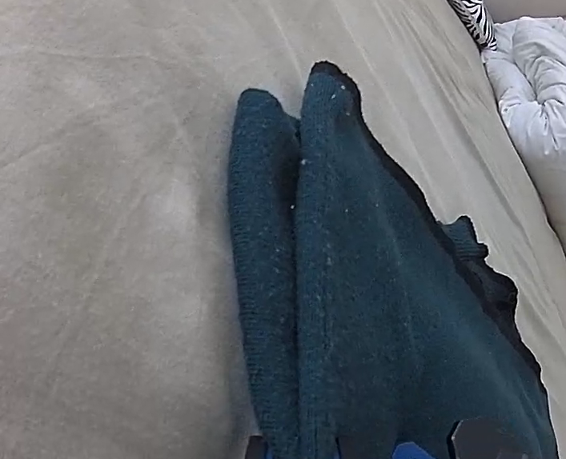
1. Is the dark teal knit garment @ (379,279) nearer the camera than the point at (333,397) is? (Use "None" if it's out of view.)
nope
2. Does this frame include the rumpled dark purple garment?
nope
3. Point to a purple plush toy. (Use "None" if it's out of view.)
None
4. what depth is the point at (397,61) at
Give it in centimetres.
around 38.8cm
